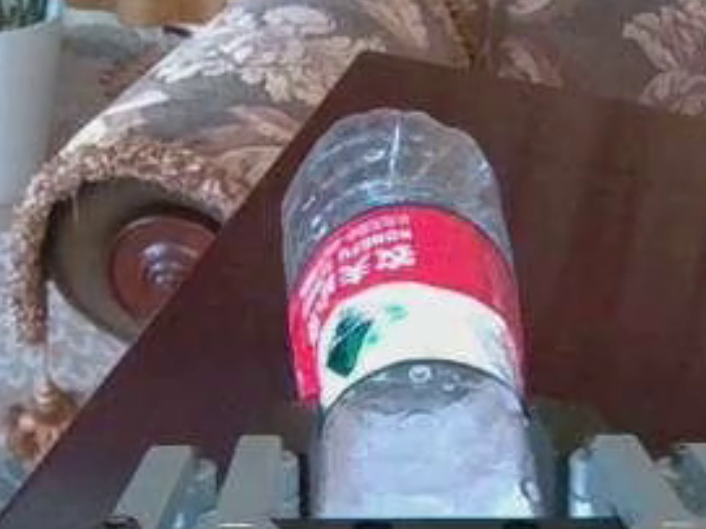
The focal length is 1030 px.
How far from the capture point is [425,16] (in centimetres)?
126.4

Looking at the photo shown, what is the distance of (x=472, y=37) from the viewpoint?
1.353 meters

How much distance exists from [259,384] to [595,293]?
12.2 cm

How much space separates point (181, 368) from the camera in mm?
298

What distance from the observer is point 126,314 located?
38.33 inches

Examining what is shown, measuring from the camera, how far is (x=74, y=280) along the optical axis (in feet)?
3.141

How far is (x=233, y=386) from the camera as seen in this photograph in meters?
0.293

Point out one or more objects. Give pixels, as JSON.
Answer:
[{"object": "bottle", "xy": [399, 311]}]

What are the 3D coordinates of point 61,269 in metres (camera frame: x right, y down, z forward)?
(-0.266, 0.004, 0.946)

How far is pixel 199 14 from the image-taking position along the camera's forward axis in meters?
2.358

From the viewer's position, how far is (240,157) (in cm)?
84.7

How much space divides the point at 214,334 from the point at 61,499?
0.239ft

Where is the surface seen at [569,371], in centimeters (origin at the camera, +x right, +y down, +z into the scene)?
(6.5, 3.2, 31.1)
